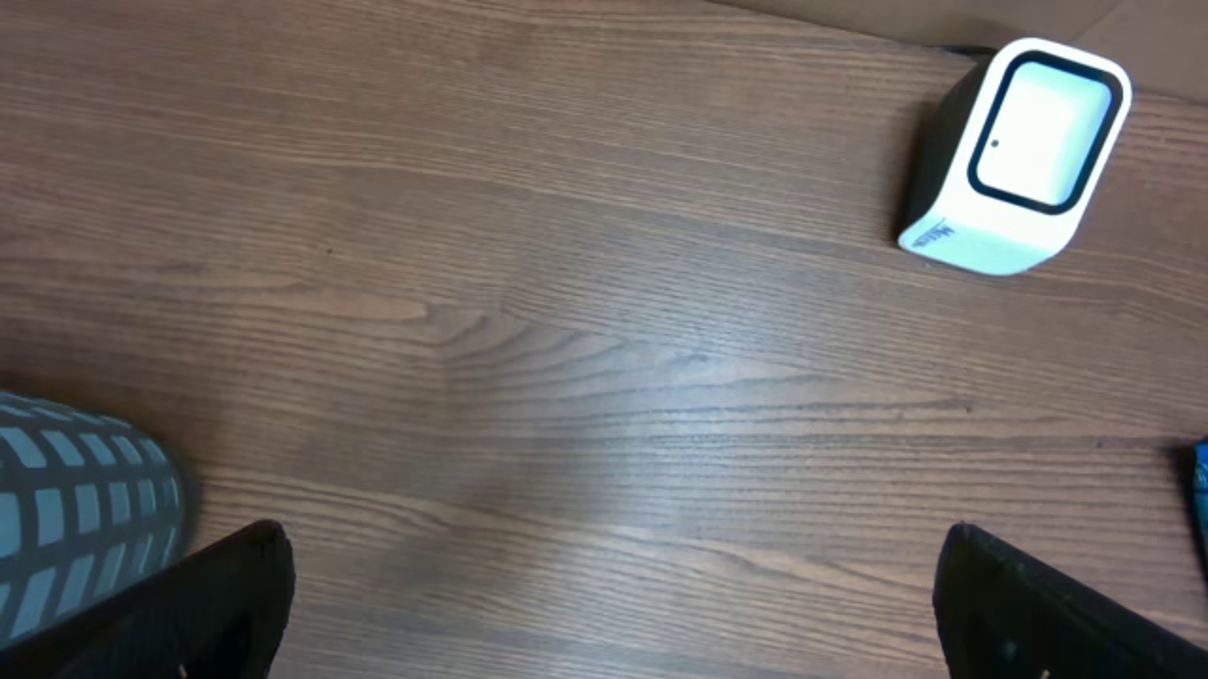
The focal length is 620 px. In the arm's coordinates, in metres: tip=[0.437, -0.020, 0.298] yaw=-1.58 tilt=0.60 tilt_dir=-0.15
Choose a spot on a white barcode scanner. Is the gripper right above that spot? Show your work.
White barcode scanner: at (1029, 119)
Going straight down, the gripper lands at: (558, 458)
Error right in the image ≈ 0.273 m
Error up in the image ≈ 0.205 m
Image right, in the arm's axes = (cos(yaw), sin(yaw)) = (cos(-1.58), sin(-1.58)) = (-0.009, -1.000)
Image up, in the arm's axes = (-sin(yaw), cos(yaw)) = (1.000, -0.009)
Move = error right × image right + error up × image up = 0.273 × (-0.009, -1.000) + 0.205 × (1.000, -0.009) = (0.203, -0.275) m
Target = tip + move = (0.437, -0.020) + (0.203, -0.275) = (0.640, -0.295) m
Length of the move = √(0.203² + (-0.275)²) = 0.342 m
Lined up (within 0.02 m)? 0.342 ≥ 0.02, so no
